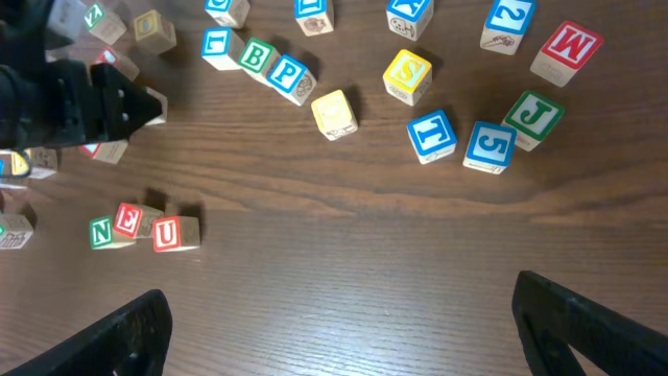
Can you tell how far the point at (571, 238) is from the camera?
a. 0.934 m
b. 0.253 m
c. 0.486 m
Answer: b
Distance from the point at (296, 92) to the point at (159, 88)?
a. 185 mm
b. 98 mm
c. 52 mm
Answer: a
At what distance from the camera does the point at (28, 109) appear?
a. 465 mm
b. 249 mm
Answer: b
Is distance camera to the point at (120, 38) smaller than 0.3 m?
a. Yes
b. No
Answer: b
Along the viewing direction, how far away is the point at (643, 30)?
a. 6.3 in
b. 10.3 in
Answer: b
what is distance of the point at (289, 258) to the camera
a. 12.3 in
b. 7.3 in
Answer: a
